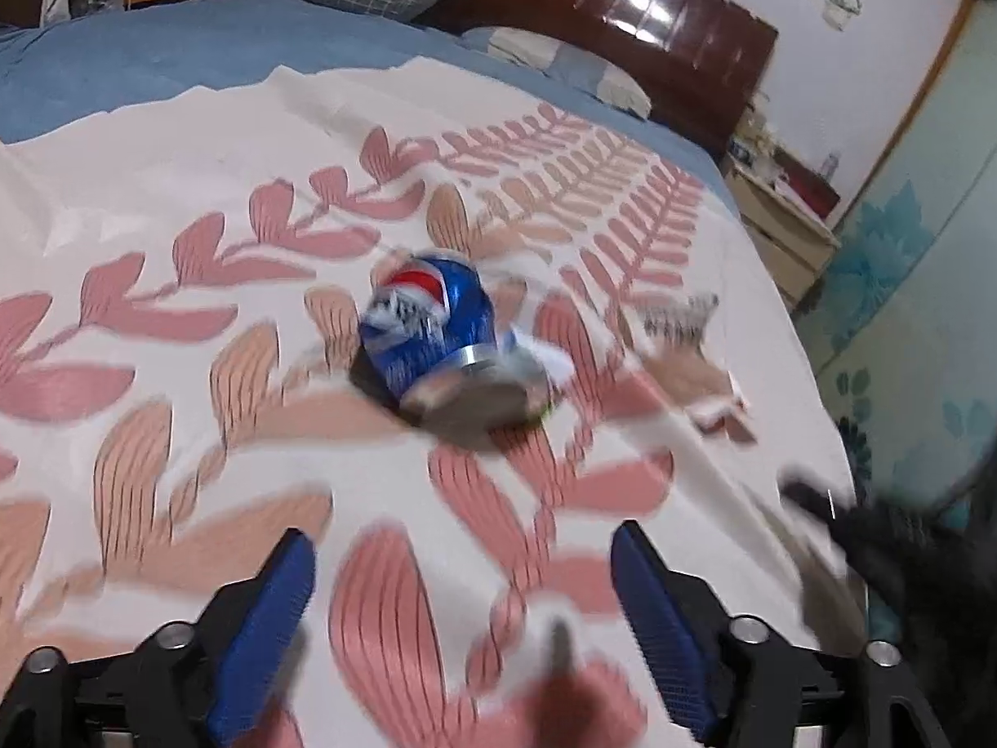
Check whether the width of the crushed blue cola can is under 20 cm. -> yes
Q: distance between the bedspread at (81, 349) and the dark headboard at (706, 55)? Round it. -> about 198 cm
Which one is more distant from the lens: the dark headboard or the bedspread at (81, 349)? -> the dark headboard
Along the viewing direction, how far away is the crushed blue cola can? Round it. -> about 20 cm
